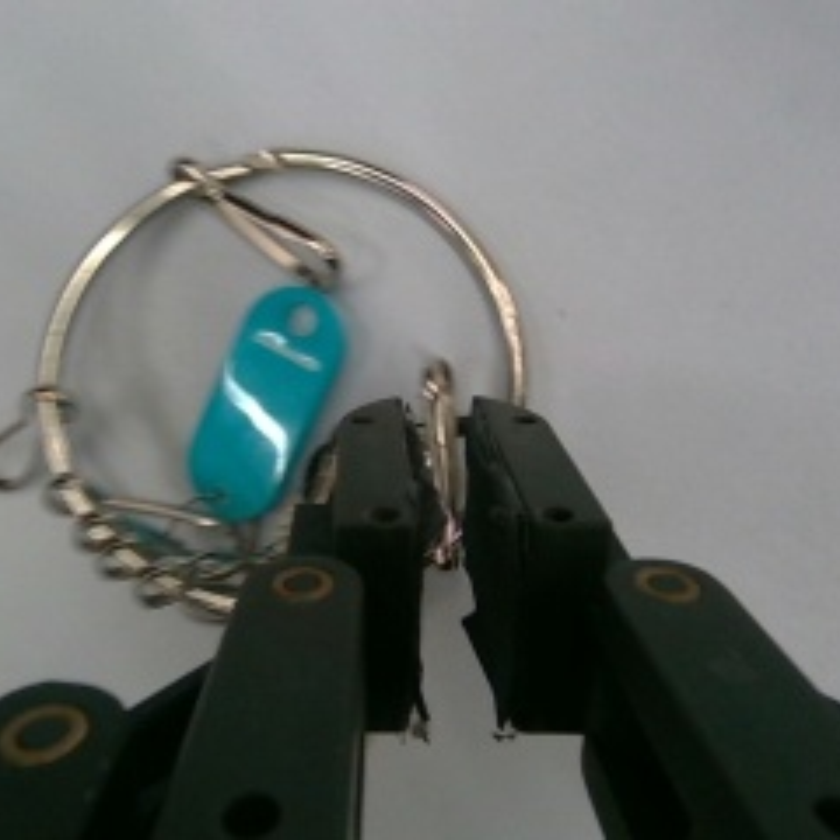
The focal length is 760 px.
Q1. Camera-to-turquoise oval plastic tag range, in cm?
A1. The depth is 14.8 cm.

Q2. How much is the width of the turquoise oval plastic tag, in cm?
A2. Close to 2.1 cm.

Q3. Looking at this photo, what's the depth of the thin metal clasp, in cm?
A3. Looks like 14.5 cm.

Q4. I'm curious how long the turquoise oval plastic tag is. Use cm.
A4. I make the turquoise oval plastic tag about 4.8 cm.

